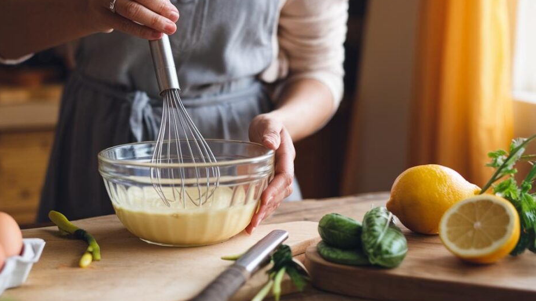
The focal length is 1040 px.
Prompt: Could you tell me the width of the halved lemon at pixel (480, 228) in cm?
Response: 7.1 centimetres.

Prompt: Could you tell me the width of the lemon at pixel (427, 196) in cm?
Response: 7.6 centimetres.

Prompt: Give me the depth of the glass mixing bowl. I need it in cm.
Response: 118.8 centimetres.

